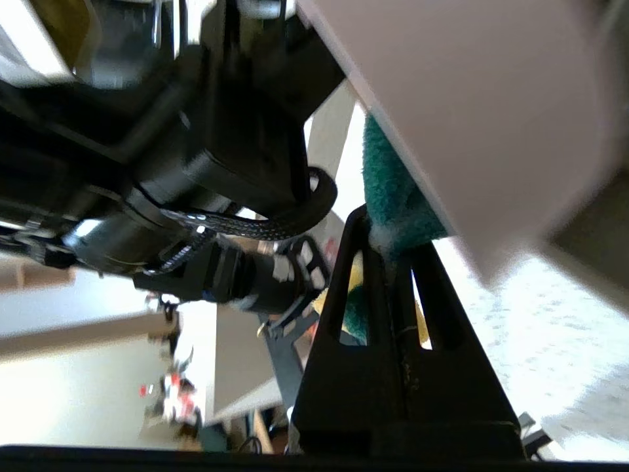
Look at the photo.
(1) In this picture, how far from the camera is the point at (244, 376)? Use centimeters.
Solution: About 170.0 centimeters.
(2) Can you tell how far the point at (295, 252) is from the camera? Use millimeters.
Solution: Around 616 millimeters.
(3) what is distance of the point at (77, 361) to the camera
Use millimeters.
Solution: I'd say 3275 millimeters.
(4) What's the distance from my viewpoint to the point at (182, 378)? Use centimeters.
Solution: Its depth is about 171.0 centimeters.
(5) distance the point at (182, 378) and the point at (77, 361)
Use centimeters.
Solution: Just about 204.4 centimeters.
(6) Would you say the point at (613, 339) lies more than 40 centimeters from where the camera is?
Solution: nope
